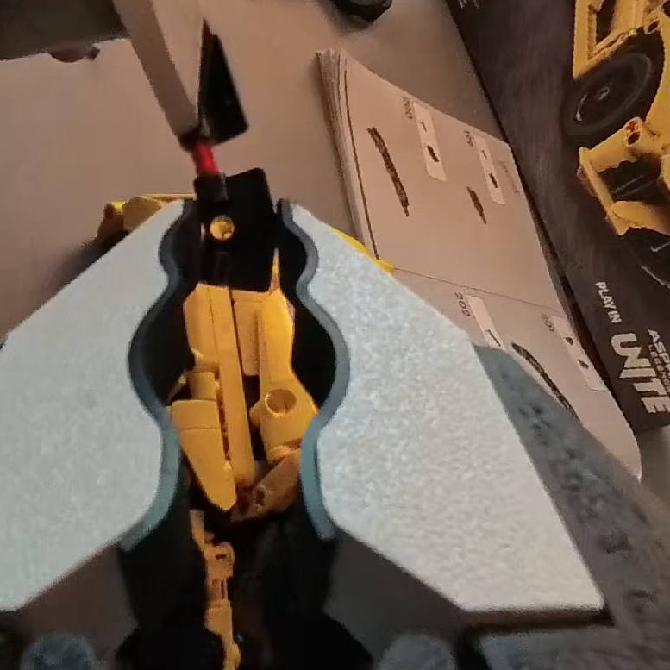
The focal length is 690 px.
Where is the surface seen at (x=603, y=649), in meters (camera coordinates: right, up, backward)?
(0.022, -0.027, -0.066)

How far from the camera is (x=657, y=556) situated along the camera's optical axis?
0.074m

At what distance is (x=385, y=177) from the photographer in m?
0.388

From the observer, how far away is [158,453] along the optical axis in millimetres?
78

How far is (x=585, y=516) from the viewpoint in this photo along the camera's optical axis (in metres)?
0.077

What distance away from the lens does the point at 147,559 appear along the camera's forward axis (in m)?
0.070

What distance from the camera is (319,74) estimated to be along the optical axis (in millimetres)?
388

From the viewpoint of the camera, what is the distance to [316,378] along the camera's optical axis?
4.20 inches

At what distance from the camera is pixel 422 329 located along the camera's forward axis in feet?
0.331

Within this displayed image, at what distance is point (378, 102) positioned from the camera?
0.408 m

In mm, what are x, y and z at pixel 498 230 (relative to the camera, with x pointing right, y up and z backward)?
(102, 71, -465)

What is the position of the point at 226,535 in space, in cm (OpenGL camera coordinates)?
(-3.3, -5.7, -20.3)
